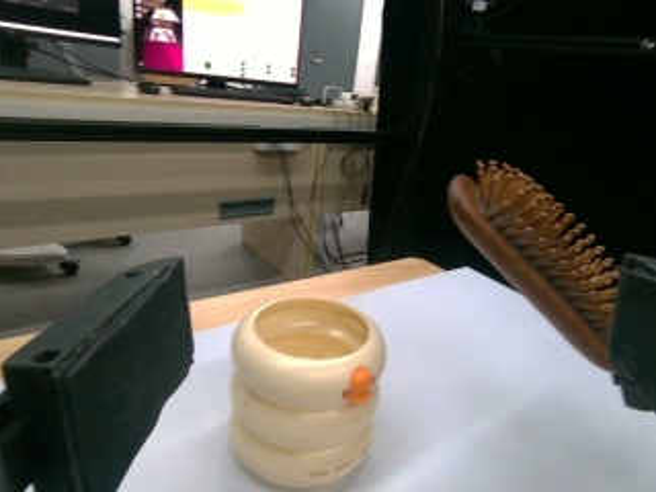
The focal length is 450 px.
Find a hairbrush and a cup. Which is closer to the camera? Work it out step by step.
Hairbrush: pixel (542, 263), depth ≈ 22.4 cm
Cup: pixel (308, 394), depth ≈ 25.8 cm
Depths: 22.4 < 25.8
Closer: hairbrush
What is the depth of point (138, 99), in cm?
124.5
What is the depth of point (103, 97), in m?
1.195
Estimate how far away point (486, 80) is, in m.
1.455
